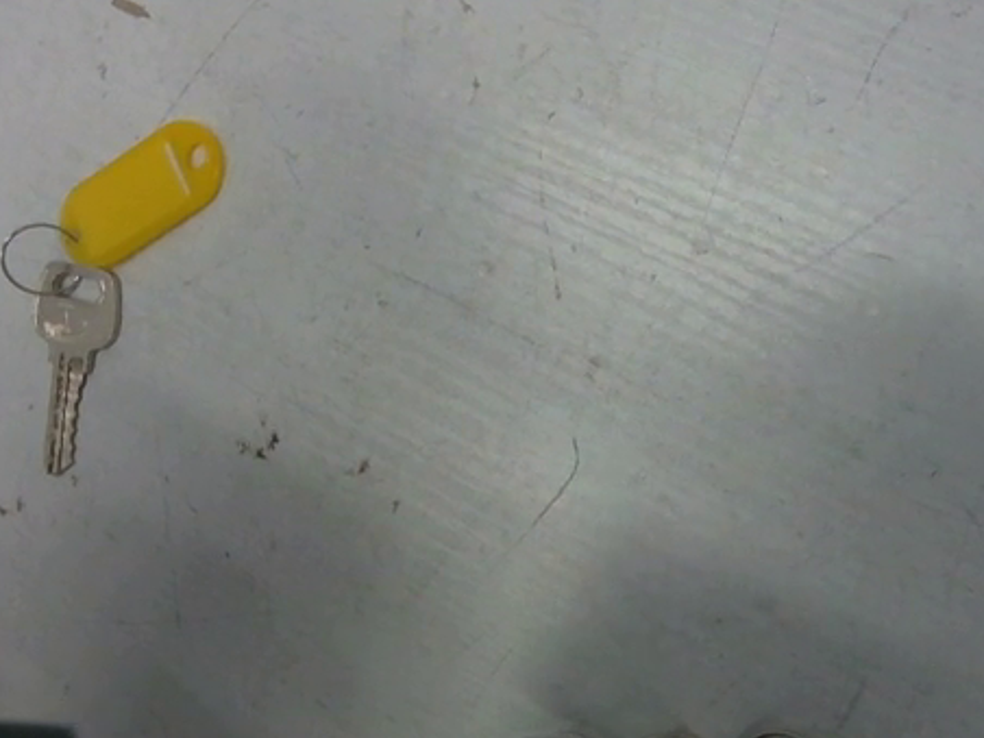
From the viewpoint of someone looking out from the camera, is the yellow key located at (166, 177) on their right or left?
left

Discarding the one that sits higher in the picture, which of the yellow key located at (166, 177) or the small metal key located at (79, 327) is kept?
the small metal key

